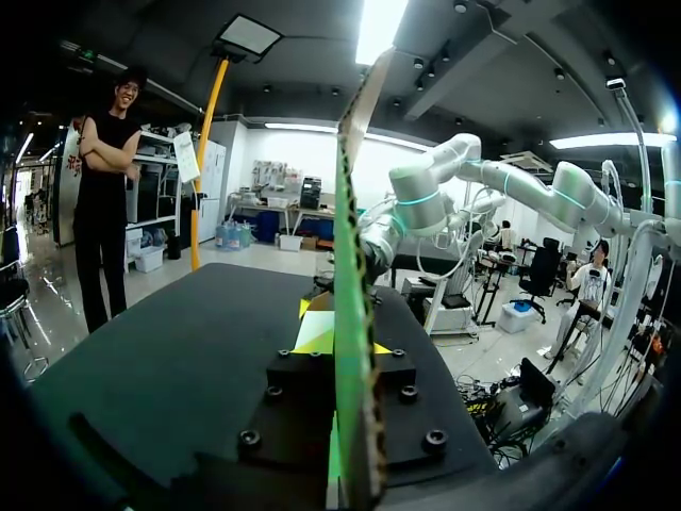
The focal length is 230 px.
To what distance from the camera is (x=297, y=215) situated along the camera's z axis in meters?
4.44

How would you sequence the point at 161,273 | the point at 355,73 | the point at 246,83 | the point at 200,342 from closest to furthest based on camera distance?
the point at 200,342 → the point at 161,273 → the point at 355,73 → the point at 246,83

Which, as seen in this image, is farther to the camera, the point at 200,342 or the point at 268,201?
the point at 268,201

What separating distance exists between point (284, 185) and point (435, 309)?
4.11 meters

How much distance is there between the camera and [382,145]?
4599 mm

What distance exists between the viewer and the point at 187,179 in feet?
2.50

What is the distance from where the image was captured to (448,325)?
1679 millimetres

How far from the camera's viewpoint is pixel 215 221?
392.2 cm

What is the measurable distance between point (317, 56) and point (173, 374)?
399.5 cm

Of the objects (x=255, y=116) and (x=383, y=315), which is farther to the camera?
(x=255, y=116)

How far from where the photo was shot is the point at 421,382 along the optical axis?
30.8 cm

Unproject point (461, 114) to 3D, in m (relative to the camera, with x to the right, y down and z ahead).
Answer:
(2.484, -2.827, 3.589)

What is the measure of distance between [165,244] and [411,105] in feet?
15.46

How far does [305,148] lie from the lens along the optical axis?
14.909 feet

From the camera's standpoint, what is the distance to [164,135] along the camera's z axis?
2127mm

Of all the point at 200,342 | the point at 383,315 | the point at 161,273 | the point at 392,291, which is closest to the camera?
the point at 200,342

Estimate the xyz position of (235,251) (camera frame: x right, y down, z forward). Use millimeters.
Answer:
(-1747, 33, 3400)

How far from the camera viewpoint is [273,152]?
4.53m

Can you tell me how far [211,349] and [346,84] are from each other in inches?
180.50

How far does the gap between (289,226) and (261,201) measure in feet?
2.60

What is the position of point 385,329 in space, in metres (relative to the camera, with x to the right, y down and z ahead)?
(0.097, 0.178, 0.474)

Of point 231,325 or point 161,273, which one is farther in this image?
point 161,273

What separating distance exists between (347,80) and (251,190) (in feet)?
9.94
